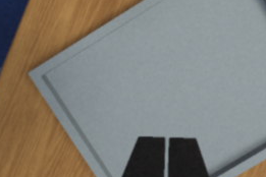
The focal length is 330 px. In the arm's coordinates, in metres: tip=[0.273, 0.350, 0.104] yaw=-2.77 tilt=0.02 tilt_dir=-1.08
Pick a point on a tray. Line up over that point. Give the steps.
Tray: pixel (191, 75)
Where the gripper would land: (169, 77)
Offset right in the image ~ 0.019 m
Offset up in the image ~ 0.001 m
Image right, in the arm's axes = (cos(yaw), sin(yaw)) = (cos(-2.77), sin(-2.77)) = (-0.932, -0.363)
Image up, in the arm's axes = (-sin(yaw), cos(yaw)) = (0.363, -0.932)
Move = offset right * image right + offset up * image up = 0.019 * (-0.932, -0.363) + 0.001 * (0.363, -0.932) = (-0.017, -0.008) m
Goal = tip + move = (0.273, 0.350) + (-0.017, -0.008) = (0.256, 0.342) m
Length of the move = sqrt((-0.017)**2 + (-0.008)**2) = 0.019 m
Lined up before the move (within 0.02 m)? 0.019 < 0.02, so yes
